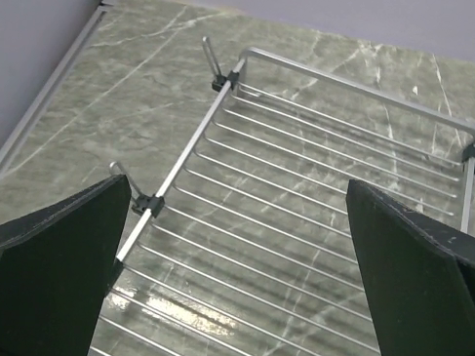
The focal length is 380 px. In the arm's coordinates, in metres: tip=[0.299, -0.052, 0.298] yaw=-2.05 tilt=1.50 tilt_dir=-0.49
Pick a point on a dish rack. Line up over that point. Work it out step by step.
Dish rack: pixel (239, 280)
Going straight down, the gripper lands at: (215, 320)
Gap right in the image ≈ 0.023 m
Gap up in the image ≈ 0.040 m
Image right, in the arm's axes = (cos(yaw), sin(yaw)) = (cos(-2.05), sin(-2.05)) = (-0.461, -0.887)
Image up, in the arm's axes = (-sin(yaw), cos(yaw)) = (0.887, -0.461)
Move = gap right · image right + gap up · image up = 0.023 · (-0.461, -0.887) + 0.040 · (0.887, -0.461) = (0.025, -0.039) m
Goal = tip + move = (0.299, -0.052) + (0.025, -0.039) = (0.324, -0.091) m
Distance to move = √(0.025² + (-0.039)²) = 0.046 m
Lined up already (within 0.02 m)? 0.046 ≥ 0.02, so no
